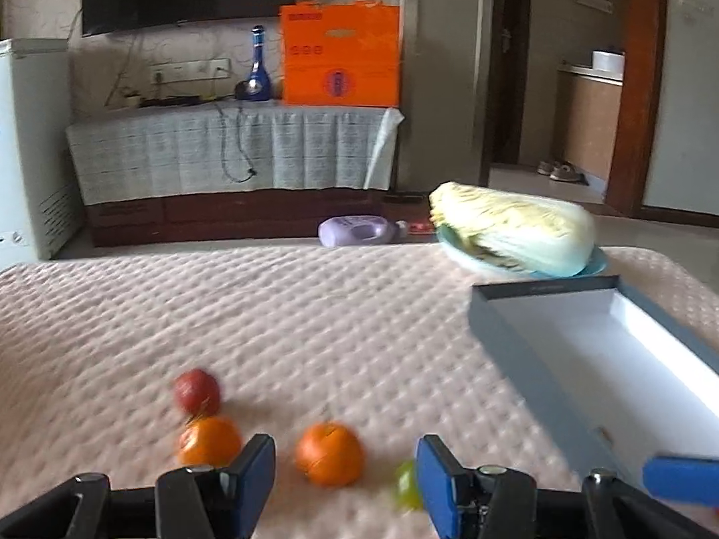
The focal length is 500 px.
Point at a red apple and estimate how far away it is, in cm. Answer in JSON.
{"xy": [197, 391], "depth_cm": 31.7}
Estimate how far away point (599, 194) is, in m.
2.833
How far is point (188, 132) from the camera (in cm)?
162.5
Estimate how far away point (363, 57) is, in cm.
154.6
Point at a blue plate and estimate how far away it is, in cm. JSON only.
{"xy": [461, 258], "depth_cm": 51.1}
